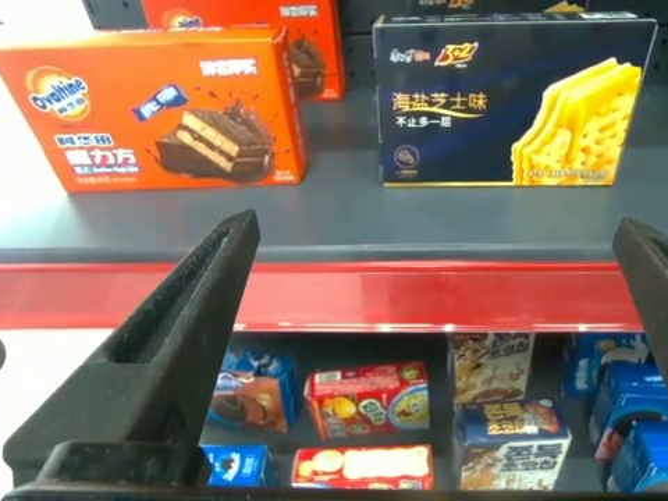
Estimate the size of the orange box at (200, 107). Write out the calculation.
Real size: about 17.5 cm
Edge pixels: (23, 114), (297, 104)
Size in the image = sqrt((297 - 23)^2 + (114 - 104)^2) = 274 px
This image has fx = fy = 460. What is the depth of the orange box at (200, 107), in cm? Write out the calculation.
Distance = focal length * real size / size in the image = 460 * 17.5 / 274 = 29.4 cm
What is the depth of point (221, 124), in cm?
29.1
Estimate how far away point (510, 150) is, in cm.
29.6
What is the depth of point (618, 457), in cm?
51.8
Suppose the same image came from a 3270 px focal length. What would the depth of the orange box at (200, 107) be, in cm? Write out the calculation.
Distance = focal length * real size / size in the image = 3270 * 17.5 / 274 = 208.9 cm
